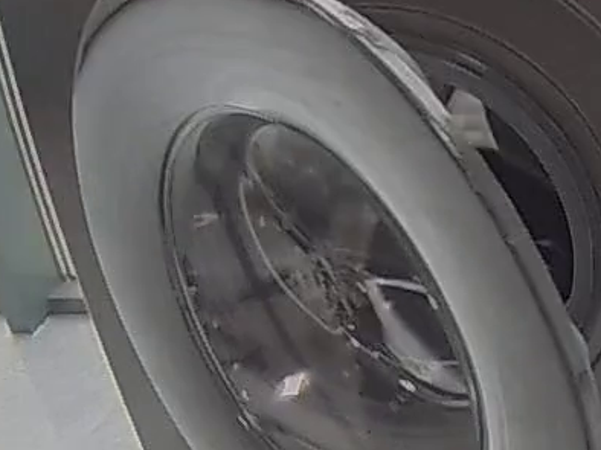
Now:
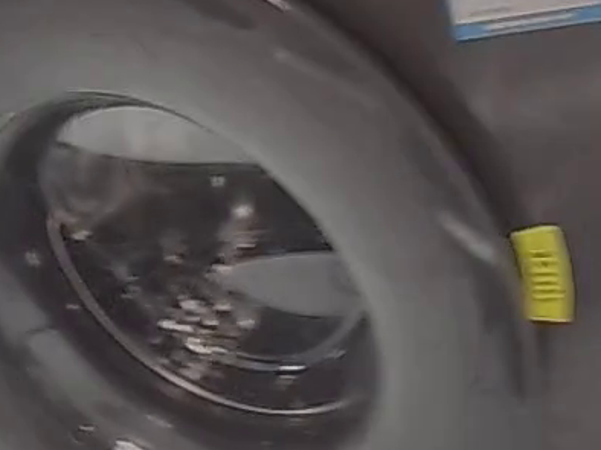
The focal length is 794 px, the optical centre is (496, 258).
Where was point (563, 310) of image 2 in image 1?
out of view
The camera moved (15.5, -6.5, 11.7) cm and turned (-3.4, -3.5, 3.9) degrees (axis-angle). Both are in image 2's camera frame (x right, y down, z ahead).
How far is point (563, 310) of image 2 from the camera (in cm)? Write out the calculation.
Match in image 1: out of view, so can't triangulate
Depth ≈ 39.6 cm
